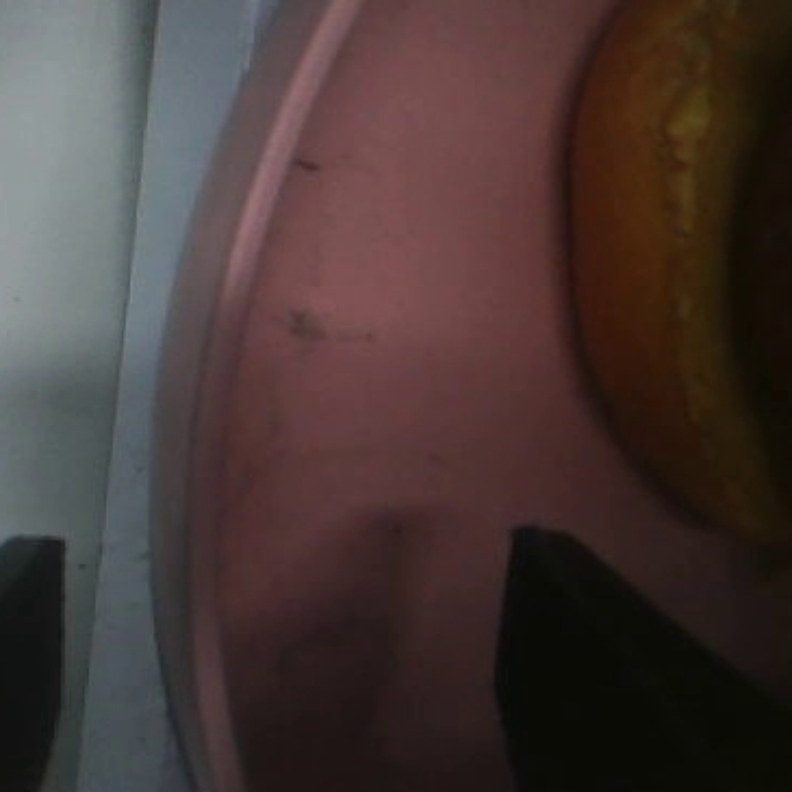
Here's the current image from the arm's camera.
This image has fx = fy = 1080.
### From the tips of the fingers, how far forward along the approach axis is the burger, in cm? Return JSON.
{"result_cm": 5}

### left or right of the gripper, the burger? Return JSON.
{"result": "right"}

